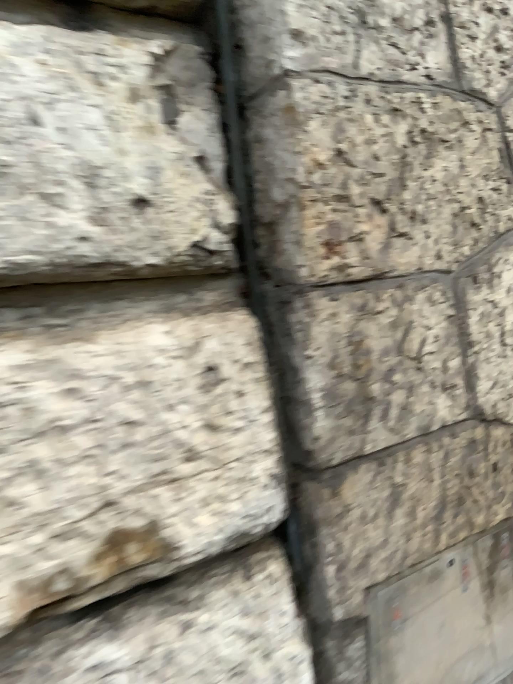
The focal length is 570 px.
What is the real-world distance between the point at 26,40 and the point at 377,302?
649 mm

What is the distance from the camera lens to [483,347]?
114 centimetres

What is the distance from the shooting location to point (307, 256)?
0.90 m

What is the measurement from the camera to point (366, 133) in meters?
0.94

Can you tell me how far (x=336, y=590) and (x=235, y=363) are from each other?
1.43 ft

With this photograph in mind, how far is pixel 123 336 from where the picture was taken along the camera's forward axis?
0.81 m

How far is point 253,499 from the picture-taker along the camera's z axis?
913mm

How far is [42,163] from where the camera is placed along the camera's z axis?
2.47 feet

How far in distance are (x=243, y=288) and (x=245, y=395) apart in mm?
187

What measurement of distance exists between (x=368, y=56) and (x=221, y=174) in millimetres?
307

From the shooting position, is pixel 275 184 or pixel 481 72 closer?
pixel 275 184

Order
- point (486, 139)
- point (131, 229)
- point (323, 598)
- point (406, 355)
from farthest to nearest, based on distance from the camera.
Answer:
point (486, 139) → point (406, 355) → point (323, 598) → point (131, 229)

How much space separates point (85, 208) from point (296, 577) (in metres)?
0.72

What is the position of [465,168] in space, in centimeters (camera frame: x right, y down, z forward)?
(40, -31, 108)

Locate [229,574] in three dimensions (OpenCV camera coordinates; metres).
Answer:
(-0.04, 0.39, 0.94)

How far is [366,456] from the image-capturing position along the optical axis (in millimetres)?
997

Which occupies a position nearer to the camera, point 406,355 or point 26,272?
point 26,272

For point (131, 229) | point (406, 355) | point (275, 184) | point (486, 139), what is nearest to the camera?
point (131, 229)

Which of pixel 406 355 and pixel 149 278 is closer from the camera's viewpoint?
pixel 149 278

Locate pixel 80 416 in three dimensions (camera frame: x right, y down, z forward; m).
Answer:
(-0.23, 0.11, 0.76)

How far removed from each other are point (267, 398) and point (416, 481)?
1.17 feet

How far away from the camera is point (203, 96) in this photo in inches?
37.6

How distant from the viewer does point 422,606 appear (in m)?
1.11
